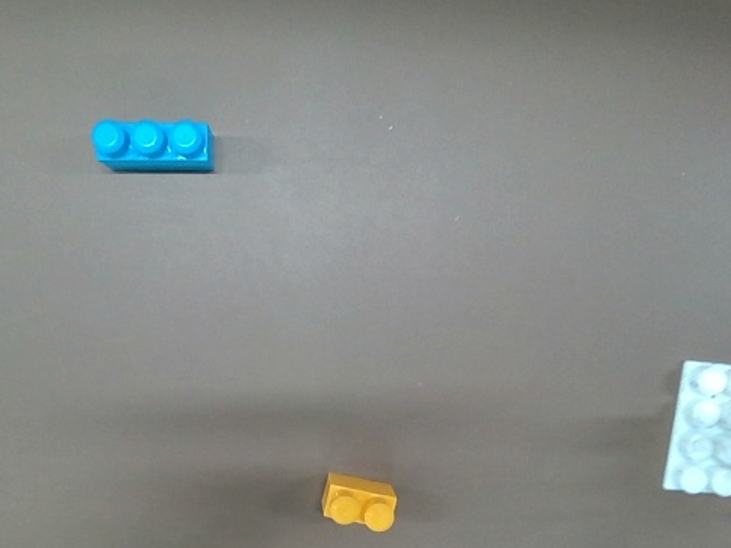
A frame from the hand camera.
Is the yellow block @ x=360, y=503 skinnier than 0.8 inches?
no
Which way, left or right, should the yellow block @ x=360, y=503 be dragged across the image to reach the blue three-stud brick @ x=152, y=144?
left
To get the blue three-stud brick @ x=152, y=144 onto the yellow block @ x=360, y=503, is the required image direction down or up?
down
